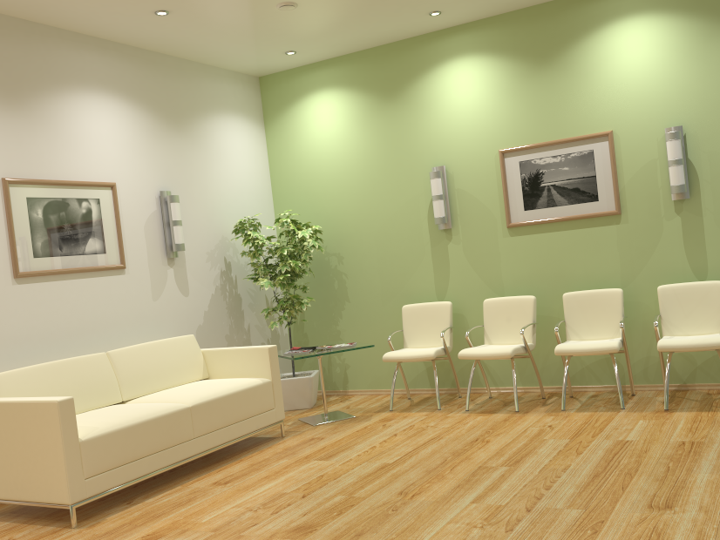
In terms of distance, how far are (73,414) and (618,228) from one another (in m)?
4.38

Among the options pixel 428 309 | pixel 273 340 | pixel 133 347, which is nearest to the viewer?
pixel 133 347

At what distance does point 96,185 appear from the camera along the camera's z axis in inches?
241

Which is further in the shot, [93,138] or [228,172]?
[228,172]

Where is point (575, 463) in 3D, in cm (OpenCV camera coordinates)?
(128, 115, 452)

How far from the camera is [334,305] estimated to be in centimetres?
782

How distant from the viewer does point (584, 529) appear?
3499 millimetres

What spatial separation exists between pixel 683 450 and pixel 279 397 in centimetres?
306

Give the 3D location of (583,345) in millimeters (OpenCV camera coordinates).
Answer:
(1723, 581, 5890)

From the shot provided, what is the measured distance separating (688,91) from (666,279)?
4.93ft

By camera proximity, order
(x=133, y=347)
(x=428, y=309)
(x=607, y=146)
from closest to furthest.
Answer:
(x=133, y=347) < (x=607, y=146) < (x=428, y=309)

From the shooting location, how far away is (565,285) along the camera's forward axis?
6.62m

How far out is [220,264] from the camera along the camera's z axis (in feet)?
24.0

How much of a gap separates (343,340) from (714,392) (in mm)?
3193

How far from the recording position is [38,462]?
4.55m

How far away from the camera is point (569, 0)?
644cm

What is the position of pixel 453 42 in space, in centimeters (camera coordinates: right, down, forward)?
(85, -206, 699)

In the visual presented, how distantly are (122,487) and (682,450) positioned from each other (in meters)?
3.39

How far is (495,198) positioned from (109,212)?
3275 millimetres

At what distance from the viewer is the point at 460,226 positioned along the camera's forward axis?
7073mm

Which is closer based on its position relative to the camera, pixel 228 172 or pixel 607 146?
pixel 607 146

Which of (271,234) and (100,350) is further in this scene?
(271,234)

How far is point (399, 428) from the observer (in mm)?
6034
